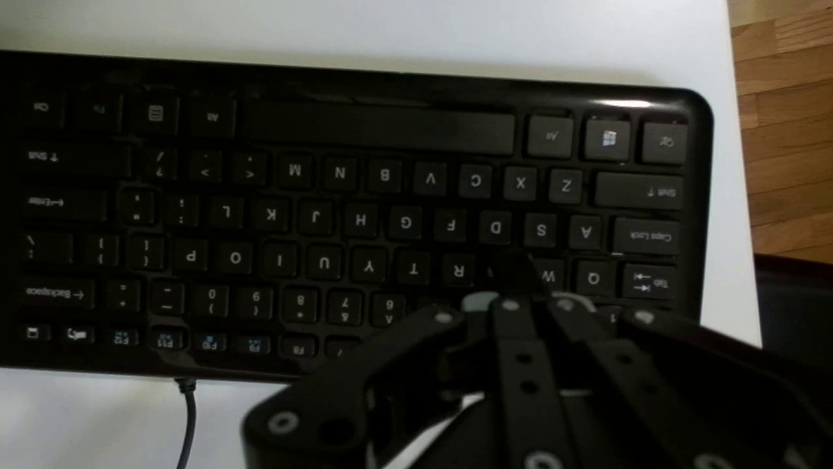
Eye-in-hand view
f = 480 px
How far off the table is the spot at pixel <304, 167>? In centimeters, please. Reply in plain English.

Its height is 1.7 cm.

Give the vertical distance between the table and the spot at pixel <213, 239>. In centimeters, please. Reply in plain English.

It's 1.6 cm up.

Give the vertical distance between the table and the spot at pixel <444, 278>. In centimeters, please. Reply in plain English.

It's 2.0 cm up.

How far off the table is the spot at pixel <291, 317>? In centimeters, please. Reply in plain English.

Its height is 2.0 cm.

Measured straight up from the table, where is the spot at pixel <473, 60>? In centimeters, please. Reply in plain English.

It's 0.0 cm up.

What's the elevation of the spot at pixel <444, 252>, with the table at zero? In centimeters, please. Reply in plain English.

It's 1.8 cm up.

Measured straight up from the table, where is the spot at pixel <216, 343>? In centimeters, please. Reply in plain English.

It's 2.0 cm up.

